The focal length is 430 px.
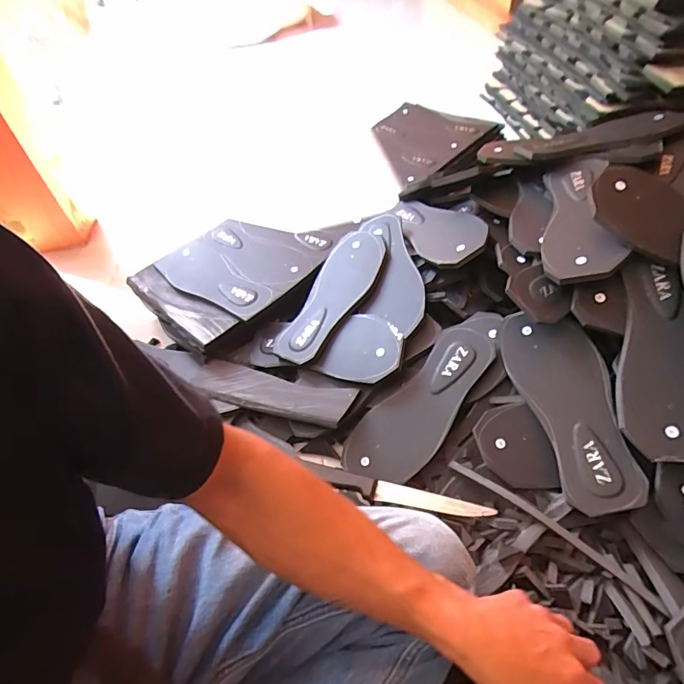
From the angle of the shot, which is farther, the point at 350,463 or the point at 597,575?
the point at 350,463

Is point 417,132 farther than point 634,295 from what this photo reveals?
Yes

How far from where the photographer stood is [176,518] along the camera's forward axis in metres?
0.444

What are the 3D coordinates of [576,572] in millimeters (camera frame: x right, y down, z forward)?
(249, 245, 462)

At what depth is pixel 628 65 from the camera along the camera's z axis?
0.792 m

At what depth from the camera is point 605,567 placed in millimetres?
448

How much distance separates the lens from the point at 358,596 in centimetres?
32.1

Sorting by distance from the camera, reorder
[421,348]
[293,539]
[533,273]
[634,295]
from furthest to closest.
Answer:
[421,348], [533,273], [634,295], [293,539]

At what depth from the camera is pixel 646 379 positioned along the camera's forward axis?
1.549 feet

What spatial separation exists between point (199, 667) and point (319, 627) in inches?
4.08

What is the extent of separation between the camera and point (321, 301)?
68.1 cm

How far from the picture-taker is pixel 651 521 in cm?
46.3

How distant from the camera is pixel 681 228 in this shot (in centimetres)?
50.7

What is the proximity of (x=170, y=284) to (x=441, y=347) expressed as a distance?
0.477 metres

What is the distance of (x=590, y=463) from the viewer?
1.564 ft

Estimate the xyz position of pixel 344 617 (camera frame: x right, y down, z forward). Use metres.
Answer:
(0.002, 0.231, 0.364)

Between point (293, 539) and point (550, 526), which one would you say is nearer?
point (293, 539)

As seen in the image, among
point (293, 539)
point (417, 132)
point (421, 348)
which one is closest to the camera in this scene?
point (293, 539)

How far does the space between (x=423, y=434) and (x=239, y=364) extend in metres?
0.306

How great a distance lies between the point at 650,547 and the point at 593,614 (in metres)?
0.093

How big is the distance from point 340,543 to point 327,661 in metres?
0.133

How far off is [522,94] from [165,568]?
1.273m

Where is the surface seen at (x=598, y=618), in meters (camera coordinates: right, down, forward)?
(0.255, 0.275, 0.432)
